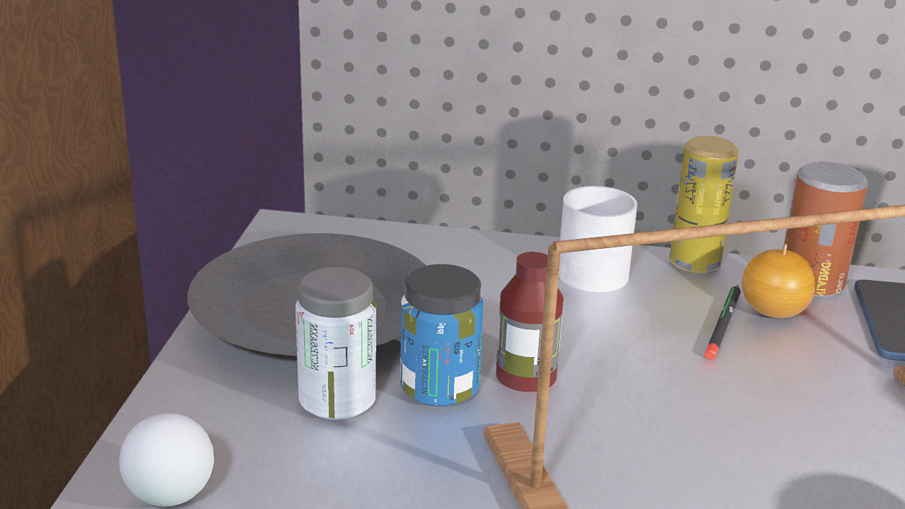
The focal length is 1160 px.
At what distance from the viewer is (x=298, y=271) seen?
45.51 inches

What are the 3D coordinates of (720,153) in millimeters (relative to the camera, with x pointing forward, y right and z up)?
(1126, 261, 98)

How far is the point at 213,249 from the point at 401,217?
1538mm

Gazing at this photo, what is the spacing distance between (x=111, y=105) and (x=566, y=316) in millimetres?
540

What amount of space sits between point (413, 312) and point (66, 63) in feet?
1.511

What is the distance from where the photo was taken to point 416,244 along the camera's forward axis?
4.021ft

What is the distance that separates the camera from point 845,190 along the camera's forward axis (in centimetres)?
109.3

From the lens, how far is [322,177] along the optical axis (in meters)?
1.513

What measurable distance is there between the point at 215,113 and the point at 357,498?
310.4 centimetres

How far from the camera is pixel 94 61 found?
3.901 ft

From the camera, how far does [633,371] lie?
3.354 feet

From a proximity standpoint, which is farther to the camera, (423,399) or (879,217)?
(423,399)

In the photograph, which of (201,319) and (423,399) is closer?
(423,399)

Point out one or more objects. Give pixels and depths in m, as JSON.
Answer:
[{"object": "can", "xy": [830, 240], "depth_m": 1.117}]

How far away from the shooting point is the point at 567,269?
115.2 centimetres

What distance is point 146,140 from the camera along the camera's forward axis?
3589 mm

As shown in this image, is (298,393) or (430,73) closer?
(298,393)

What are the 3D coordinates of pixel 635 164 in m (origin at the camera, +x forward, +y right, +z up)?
(1.440, 0.228, 0.112)
